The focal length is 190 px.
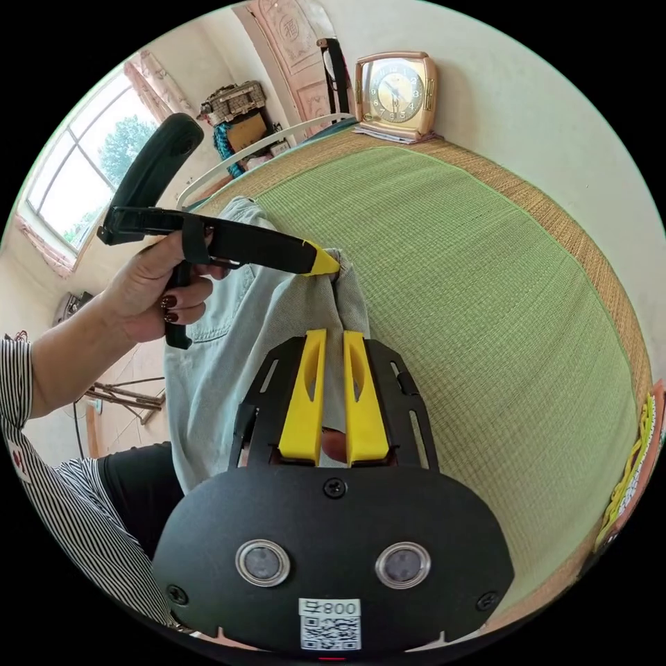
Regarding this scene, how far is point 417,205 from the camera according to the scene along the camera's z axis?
283 mm

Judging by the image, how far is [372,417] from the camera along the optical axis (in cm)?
7.1

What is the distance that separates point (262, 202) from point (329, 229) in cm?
25.1

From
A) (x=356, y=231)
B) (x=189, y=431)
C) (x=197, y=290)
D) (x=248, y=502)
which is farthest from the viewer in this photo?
(x=356, y=231)

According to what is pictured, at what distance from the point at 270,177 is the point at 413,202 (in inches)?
17.90

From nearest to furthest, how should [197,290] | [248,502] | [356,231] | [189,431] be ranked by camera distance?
1. [248,502]
2. [197,290]
3. [189,431]
4. [356,231]

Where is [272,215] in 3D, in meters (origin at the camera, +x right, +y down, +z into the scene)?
(-0.138, -0.271, 0.363)

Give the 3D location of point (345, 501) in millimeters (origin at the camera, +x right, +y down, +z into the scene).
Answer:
(3, 44, 42)

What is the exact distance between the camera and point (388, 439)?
6.3 cm

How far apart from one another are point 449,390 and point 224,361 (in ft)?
0.869

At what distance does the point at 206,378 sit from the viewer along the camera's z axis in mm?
216

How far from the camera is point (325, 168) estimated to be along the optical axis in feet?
1.317

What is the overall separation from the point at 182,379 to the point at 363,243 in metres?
0.345

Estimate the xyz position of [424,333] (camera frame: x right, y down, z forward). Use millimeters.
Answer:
(103, -7, 212)

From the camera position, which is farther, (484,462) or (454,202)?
(454,202)

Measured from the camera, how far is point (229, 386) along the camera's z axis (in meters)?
0.216

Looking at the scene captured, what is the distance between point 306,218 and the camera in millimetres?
330

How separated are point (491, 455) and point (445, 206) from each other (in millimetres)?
388

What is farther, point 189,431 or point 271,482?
point 189,431

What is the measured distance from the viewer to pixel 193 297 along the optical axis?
0.460 feet

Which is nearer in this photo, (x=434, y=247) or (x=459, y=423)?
(x=459, y=423)

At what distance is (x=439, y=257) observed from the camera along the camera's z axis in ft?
0.786

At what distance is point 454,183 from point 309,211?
31.7 cm
